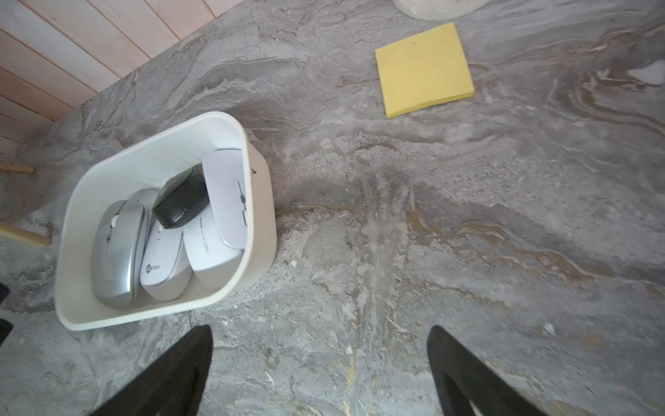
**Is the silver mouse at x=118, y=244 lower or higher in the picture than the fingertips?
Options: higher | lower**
higher

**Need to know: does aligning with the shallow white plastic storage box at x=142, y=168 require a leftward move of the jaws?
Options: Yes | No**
Yes

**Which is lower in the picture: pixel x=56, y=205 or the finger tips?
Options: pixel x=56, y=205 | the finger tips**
the finger tips

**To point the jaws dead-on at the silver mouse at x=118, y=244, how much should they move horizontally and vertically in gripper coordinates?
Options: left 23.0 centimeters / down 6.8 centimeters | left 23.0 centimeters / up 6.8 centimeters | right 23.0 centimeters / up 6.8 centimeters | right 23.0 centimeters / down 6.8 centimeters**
left 23.0 centimeters / down 6.8 centimeters

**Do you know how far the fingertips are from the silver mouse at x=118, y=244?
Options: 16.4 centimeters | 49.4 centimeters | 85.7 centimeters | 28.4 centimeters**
28.4 centimeters

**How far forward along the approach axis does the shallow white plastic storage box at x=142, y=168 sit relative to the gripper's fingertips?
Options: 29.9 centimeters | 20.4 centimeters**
20.4 centimeters

